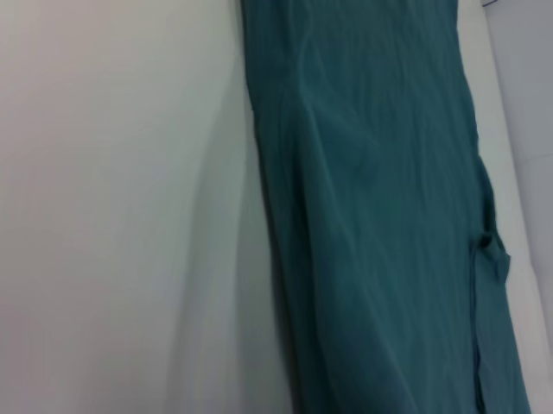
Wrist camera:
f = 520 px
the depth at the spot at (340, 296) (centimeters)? The camera sees the spot at (340, 296) at a depth of 23.9 centimeters.
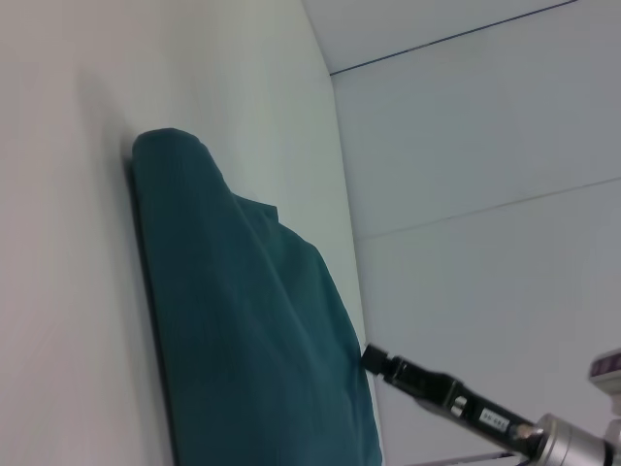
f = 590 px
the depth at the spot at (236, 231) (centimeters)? The camera sees the spot at (236, 231) at a depth of 29.9 centimeters.
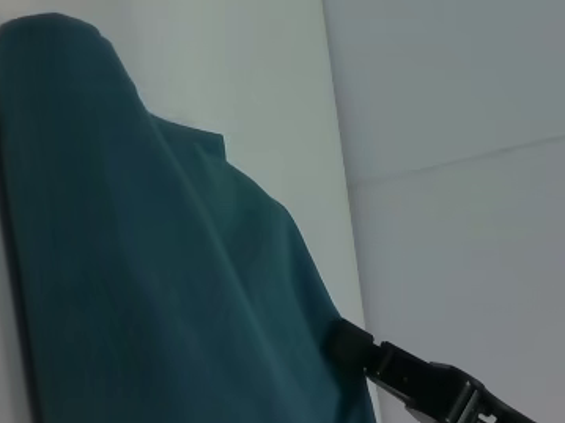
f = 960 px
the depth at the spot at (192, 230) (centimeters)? The camera sees the spot at (192, 230) at a depth of 30.0 centimeters.
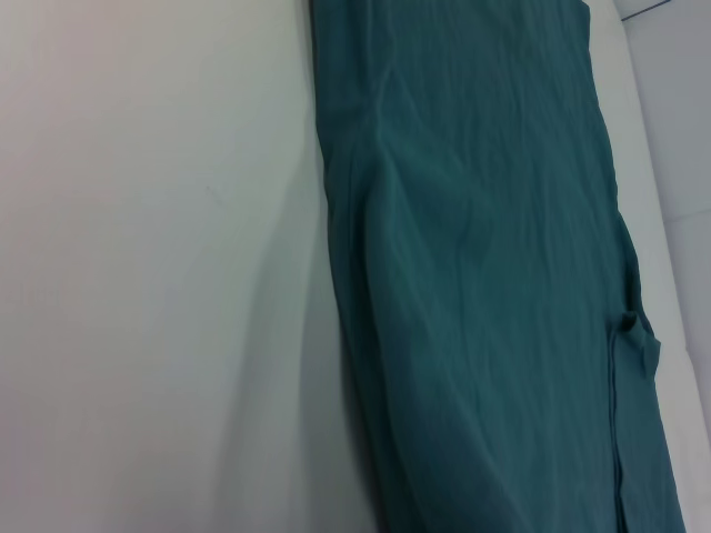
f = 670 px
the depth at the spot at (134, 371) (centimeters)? The camera sees the spot at (134, 371) at a depth of 14.9 centimeters.
